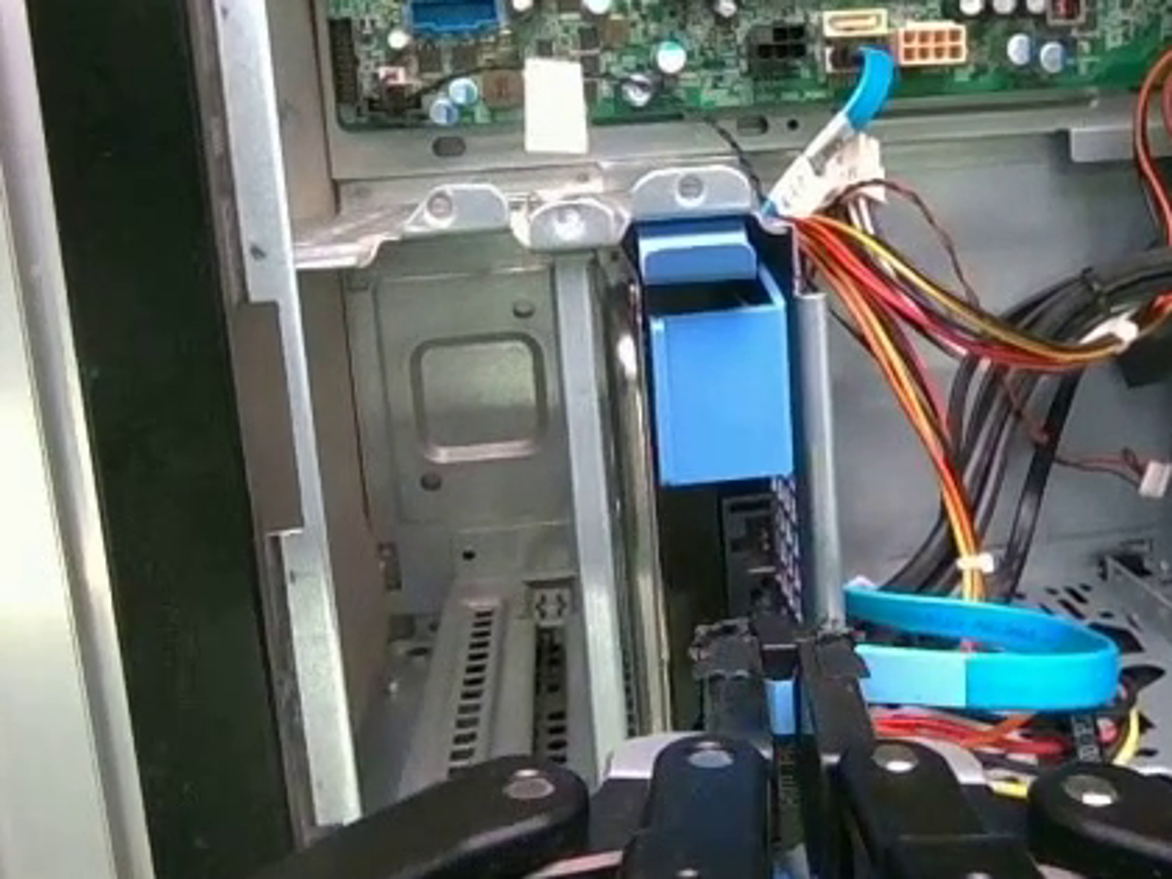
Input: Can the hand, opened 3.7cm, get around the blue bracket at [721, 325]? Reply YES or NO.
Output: YES
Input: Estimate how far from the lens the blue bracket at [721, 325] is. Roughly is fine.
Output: 17cm
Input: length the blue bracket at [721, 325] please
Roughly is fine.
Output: 4cm
